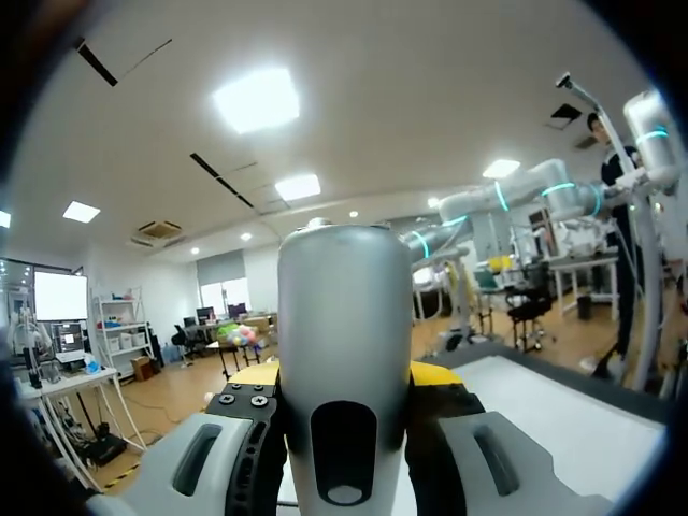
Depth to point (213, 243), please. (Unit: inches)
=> About 167.0 inches.
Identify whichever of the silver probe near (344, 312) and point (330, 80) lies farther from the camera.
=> Point (330, 80).
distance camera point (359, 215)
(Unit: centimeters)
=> About 481.8 centimeters.
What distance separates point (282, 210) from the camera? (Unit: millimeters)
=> About 3871 millimeters.
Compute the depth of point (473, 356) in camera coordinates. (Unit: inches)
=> About 25.1 inches.
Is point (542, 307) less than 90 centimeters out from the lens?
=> No.
